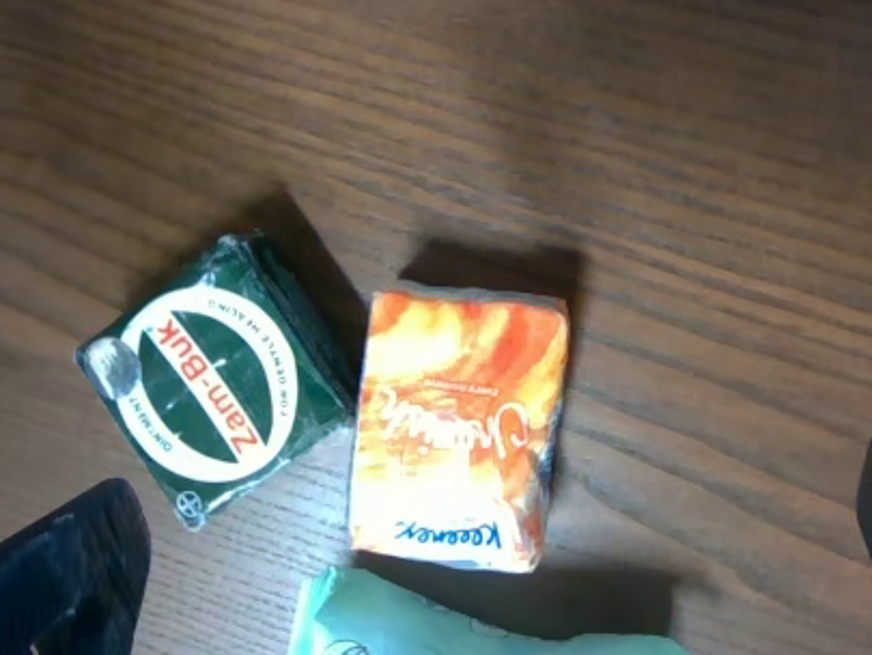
Prompt: Ignore everything else; how wide is the orange pack at 466,363 (mm)? Return JSON.
Response: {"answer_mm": 52}

